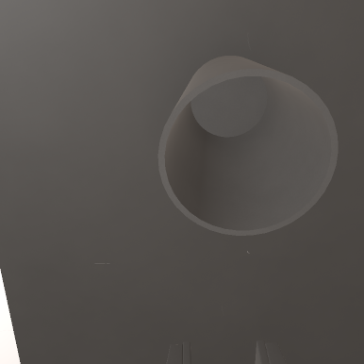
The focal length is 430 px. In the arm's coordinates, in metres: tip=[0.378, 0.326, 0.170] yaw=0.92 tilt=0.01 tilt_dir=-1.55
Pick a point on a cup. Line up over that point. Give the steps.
Cup: pixel (246, 148)
Spot straight below the gripper: (211, 229)
Gap right in the image ≈ 0.027 m
Gap up in the image ≈ 0.011 m
Image right, in the arm's axes = (cos(yaw), sin(yaw)) = (cos(0.92), sin(0.92)) = (0.606, 0.796)
Image up, in the arm's axes = (-sin(yaw), cos(yaw)) = (-0.796, 0.606)
Move = gap right × image right + gap up × image up = 0.027 × (0.606, 0.796) + 0.011 × (-0.796, 0.606) = (0.008, 0.028) m
Goal = tip + move = (0.378, 0.326) + (0.008, 0.028) = (0.386, 0.354) m
Distance to move = √(0.008² + 0.028²) = 0.029 m
Already lined up (within 0.02 m)? 0.029 ≥ 0.02, so no
